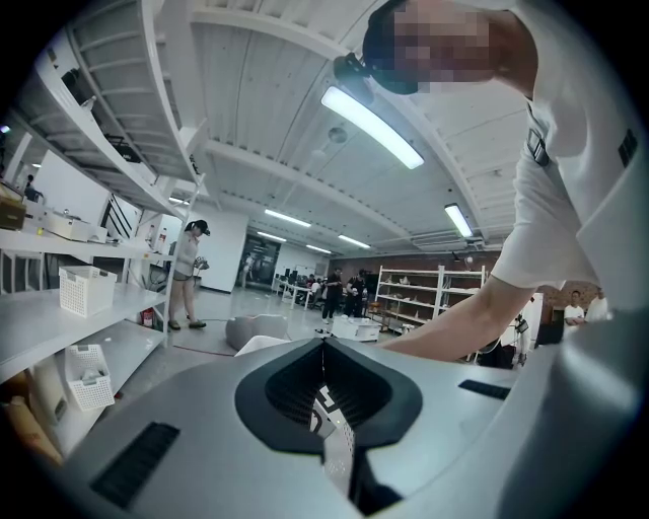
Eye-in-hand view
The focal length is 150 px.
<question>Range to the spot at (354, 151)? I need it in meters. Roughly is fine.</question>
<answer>Close to 1.92 meters.</answer>
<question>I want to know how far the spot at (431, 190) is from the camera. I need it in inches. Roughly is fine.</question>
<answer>The camera is 88 inches from the spot at (431, 190).</answer>
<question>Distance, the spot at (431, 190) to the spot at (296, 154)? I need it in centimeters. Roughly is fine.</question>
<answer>Close to 237 centimeters.</answer>
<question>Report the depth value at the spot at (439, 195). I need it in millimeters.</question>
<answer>Approximately 2263 millimeters.</answer>
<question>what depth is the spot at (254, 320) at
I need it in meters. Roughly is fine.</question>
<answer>Estimated at 1.75 meters.</answer>
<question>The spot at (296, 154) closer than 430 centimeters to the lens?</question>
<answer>yes</answer>
